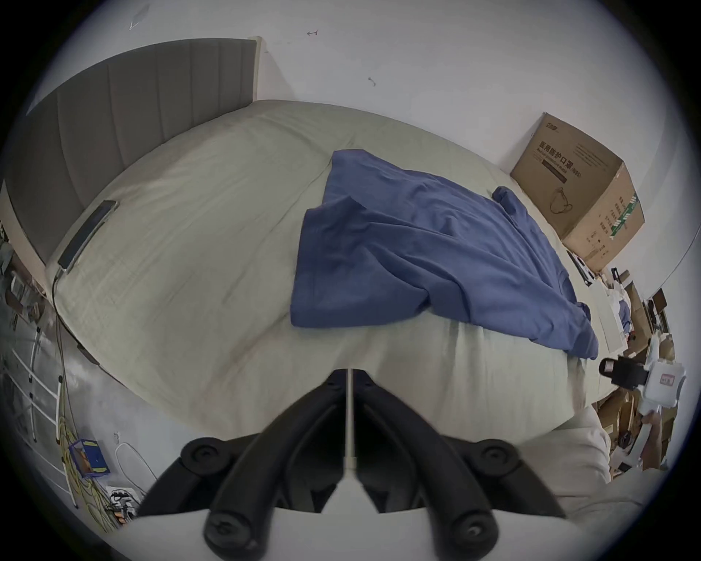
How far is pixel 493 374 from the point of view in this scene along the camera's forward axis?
17.7 cm

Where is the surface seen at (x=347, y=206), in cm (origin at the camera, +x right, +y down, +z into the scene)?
(-0.5, -8.8, 23.4)

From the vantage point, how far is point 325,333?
0.172 m

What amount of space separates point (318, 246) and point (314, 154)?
0.265 m

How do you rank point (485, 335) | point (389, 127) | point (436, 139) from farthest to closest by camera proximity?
point (436, 139) > point (389, 127) > point (485, 335)

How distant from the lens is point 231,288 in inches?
6.86

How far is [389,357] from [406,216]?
195 millimetres

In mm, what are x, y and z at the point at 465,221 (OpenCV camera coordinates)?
(196, -104, 313)

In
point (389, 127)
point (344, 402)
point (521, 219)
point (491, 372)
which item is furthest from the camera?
point (389, 127)

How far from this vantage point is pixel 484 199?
40.4cm

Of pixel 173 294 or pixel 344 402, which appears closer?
pixel 344 402

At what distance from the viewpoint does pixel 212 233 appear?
0.206 meters

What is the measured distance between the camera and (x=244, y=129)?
16.26 inches

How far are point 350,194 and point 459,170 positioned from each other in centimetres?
47.1

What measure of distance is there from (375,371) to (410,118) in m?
1.146

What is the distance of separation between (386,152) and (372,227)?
349 millimetres

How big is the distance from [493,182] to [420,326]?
2.377ft

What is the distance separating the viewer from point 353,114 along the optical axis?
2.232ft

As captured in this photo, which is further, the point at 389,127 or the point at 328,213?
the point at 389,127

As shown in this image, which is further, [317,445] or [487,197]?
[487,197]

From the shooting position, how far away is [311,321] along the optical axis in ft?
0.557

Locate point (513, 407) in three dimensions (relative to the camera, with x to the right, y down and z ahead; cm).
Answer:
(18.3, 14.2, 15.7)

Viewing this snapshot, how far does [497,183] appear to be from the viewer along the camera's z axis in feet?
2.014
